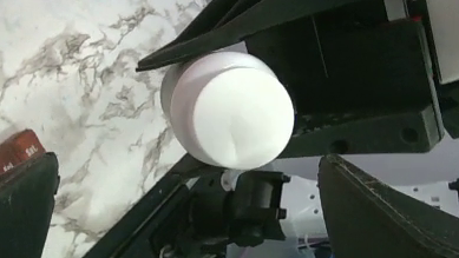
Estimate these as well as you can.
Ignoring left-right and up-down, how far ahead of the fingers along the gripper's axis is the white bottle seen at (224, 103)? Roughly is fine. 3 centimeters or so.
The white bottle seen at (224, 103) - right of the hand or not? Yes.
